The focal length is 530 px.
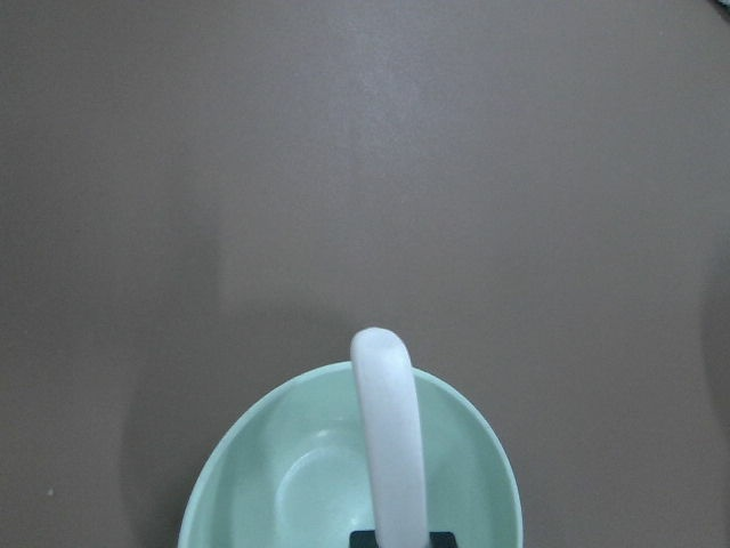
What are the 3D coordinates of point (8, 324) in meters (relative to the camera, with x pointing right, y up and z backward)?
(-0.149, -0.020, -0.221)

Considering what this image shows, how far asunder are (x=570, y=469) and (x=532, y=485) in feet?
0.086

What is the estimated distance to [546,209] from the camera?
1.037 ft

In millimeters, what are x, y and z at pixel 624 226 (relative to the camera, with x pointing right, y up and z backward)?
(162, 32, -333)

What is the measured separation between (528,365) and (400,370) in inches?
7.00

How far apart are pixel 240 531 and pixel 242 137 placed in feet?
0.590

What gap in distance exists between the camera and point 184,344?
0.791 ft

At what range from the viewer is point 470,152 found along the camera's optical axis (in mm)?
306

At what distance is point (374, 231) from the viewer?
279mm

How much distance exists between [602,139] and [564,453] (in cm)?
19.5

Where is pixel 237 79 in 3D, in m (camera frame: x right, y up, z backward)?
(-0.065, 0.100, -0.269)

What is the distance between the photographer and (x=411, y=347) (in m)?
0.275

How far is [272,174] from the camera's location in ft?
0.875

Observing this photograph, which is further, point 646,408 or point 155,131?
point 646,408

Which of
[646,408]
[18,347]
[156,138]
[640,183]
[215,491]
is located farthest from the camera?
[640,183]

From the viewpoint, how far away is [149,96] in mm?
254

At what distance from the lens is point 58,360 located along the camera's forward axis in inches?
8.84

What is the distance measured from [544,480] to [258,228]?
202 millimetres

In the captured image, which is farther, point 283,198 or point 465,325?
point 465,325

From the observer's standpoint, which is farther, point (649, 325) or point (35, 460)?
point (649, 325)

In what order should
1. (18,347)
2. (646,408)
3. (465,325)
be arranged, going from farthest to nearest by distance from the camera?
1. (646,408)
2. (465,325)
3. (18,347)

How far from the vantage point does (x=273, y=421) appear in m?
0.216

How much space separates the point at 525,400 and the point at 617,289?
95 mm
